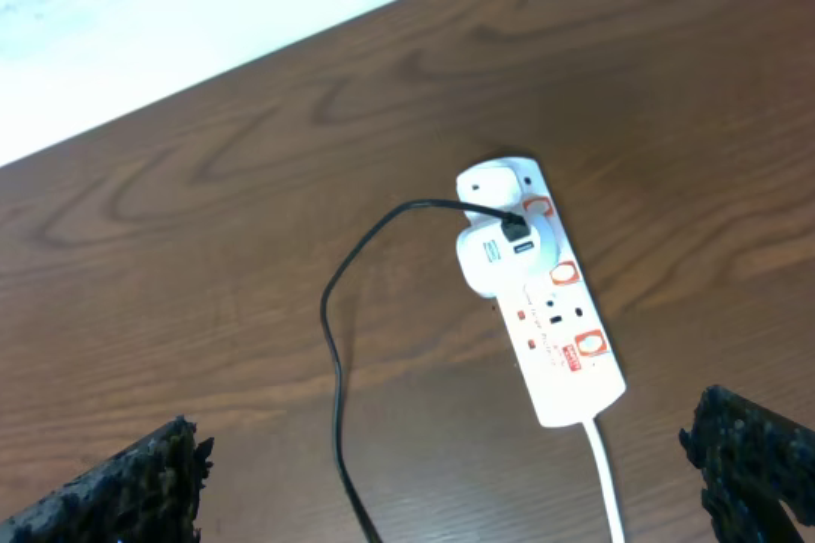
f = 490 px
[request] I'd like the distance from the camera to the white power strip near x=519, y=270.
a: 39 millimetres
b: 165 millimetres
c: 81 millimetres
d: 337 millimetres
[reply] d
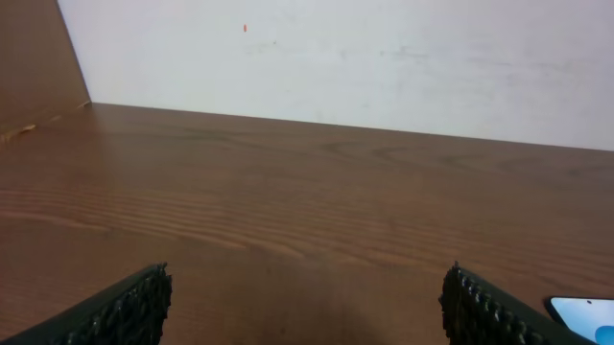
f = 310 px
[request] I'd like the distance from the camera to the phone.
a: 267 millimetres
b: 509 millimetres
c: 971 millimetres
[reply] a
